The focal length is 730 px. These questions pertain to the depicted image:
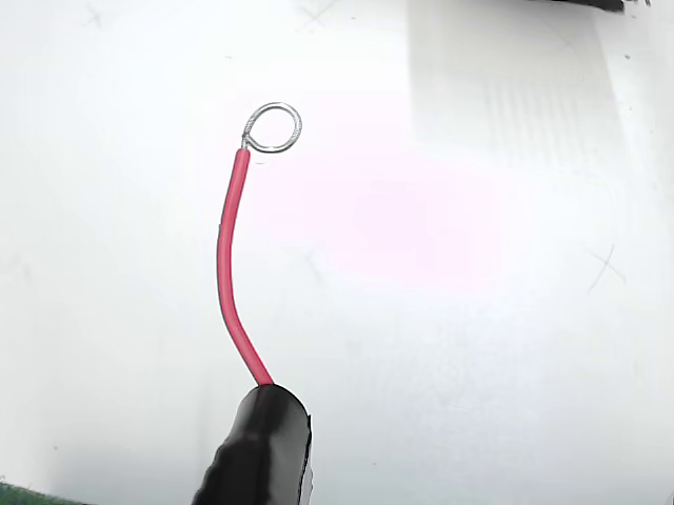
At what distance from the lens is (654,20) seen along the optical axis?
313 mm

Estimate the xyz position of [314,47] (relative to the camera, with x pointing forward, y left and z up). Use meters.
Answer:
(0.294, 0.018, 0.087)

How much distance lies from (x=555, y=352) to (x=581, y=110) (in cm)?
10.7

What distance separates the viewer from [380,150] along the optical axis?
0.272 metres

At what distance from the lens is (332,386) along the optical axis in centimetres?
23.3

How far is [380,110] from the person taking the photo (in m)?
0.280

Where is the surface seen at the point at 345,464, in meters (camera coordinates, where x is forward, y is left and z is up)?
(0.222, 0.003, -0.067)

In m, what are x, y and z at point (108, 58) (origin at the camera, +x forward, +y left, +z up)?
(0.291, 0.109, 0.087)

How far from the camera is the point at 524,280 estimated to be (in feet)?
0.822

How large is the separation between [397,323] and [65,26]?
0.208 m

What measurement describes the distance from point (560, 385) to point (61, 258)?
184 millimetres

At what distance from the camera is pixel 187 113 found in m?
0.278

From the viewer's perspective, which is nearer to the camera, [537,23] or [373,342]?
[373,342]

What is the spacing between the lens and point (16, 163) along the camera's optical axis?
267 mm

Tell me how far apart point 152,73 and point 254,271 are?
0.105 meters

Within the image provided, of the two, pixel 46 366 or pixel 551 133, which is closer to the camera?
pixel 46 366

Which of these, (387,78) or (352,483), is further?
(387,78)

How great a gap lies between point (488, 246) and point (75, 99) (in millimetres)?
180

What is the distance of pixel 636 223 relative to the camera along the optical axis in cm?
26.2

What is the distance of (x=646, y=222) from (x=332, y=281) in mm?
123

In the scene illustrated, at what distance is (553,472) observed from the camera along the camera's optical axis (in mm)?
222
